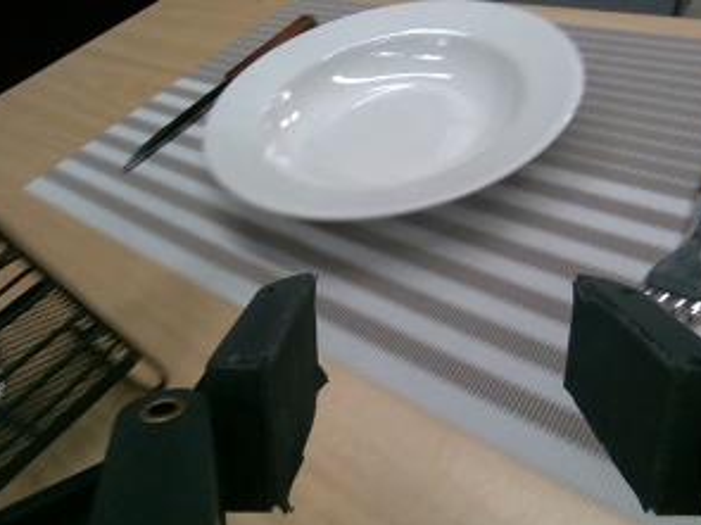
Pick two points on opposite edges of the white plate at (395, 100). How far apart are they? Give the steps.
Real size ≈ 20.7 cm
Edge pixels: (206, 157), (584, 62)
Size in the image = √((584 − 206)² + (157 − 62)²) = 390 px
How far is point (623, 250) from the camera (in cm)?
23.1
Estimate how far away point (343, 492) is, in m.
0.187
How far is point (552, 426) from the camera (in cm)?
18.8
